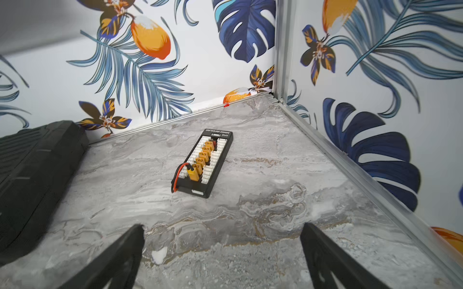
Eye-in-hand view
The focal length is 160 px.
[request] find the forward offset of the black case seen at (42, 153) from the fingertips along the tool axis
In cm, please.
[reply] About 20.8 centimetres.
[request] How far do I shift left or right to line up with the black case seen at (42, 153), in cm?
[reply] Left: 35.8 centimetres.
